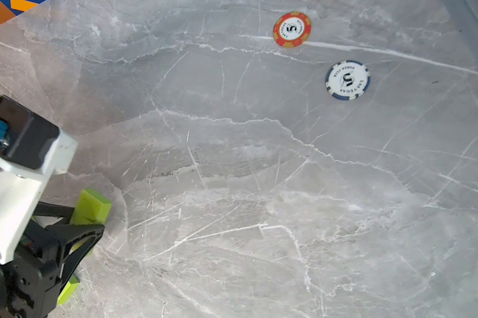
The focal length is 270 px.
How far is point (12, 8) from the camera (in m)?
0.448
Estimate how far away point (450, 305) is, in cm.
21.5
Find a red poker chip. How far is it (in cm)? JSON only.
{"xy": [292, 29], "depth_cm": 29.7}
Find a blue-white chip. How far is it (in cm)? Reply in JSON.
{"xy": [346, 80], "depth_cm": 27.0}
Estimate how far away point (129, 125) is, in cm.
33.8
